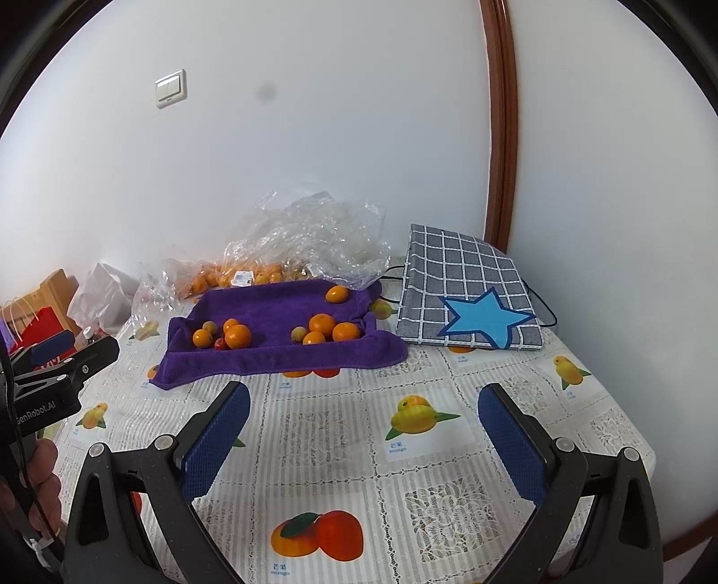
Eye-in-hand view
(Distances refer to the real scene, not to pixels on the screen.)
From the point at (148,320) to the point at (351,165) it is 57 centimetres.
Between the point at (464,191) and the point at (278,478), the one that lies farther from the camera is the point at (464,191).
The range from the camera to the point at (418,466) is 24 centimetres.
Depth-wise, of the point at (148,320) and the point at (598,363), the nearer is the point at (598,363).
The point at (351,165) lies at roughly 59 centimetres from the camera.
The scene depth at the point at (519,104) is 46 centimetres.
